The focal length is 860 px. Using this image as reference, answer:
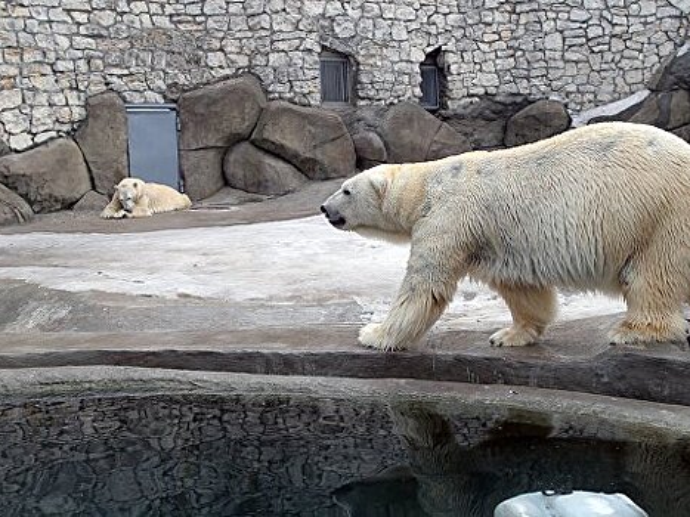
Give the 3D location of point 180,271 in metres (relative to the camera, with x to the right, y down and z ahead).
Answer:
(-1.35, 0.10, 7.03)

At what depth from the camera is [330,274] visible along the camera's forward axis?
21.8ft

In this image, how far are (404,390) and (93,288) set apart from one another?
318 centimetres

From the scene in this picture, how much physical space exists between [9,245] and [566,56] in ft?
32.7

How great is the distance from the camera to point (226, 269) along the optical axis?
7087 mm

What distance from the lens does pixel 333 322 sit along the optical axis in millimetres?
5210

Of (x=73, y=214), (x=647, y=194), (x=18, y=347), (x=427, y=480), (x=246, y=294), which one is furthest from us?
(x=73, y=214)

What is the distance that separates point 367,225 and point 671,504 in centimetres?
235

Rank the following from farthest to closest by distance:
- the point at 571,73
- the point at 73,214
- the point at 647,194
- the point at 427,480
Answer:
the point at 571,73 > the point at 73,214 > the point at 647,194 > the point at 427,480

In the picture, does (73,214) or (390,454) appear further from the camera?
(73,214)

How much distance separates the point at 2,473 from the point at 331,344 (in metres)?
1.65

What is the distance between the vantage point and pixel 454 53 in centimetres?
1460

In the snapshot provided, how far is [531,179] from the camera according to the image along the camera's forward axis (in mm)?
3975

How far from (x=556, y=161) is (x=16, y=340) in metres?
3.01

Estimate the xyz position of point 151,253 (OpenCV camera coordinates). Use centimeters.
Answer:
(-180, -5, 795)

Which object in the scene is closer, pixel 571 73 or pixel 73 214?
pixel 73 214

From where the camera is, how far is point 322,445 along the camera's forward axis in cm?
331

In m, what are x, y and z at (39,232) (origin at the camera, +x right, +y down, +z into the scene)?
(-3.62, -0.31, 10.08)

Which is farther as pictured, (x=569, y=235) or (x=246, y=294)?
(x=246, y=294)

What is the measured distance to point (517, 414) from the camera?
352 centimetres

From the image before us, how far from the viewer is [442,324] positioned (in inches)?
197

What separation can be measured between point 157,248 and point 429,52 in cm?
786

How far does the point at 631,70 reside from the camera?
14.8 meters
